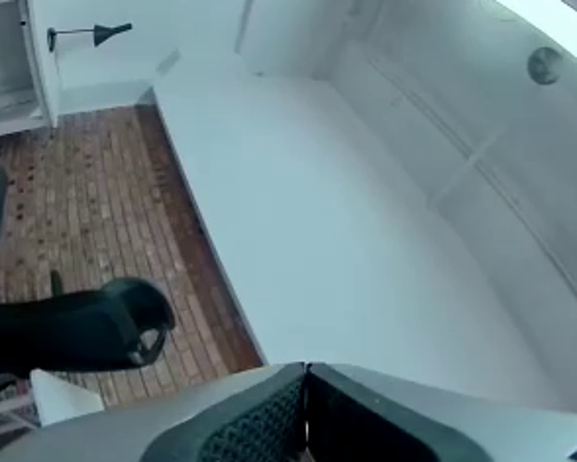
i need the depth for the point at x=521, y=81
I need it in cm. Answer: It's 128.2 centimeters away.
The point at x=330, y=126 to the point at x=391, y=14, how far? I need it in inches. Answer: I'd say 39.3 inches.
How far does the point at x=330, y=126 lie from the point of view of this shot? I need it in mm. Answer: Somewhere near 2150 millimeters.
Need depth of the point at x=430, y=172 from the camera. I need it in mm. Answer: 1926 millimeters, roughly.
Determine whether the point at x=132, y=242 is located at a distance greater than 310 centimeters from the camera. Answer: no
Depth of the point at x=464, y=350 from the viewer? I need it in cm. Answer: 139.0 centimeters from the camera.
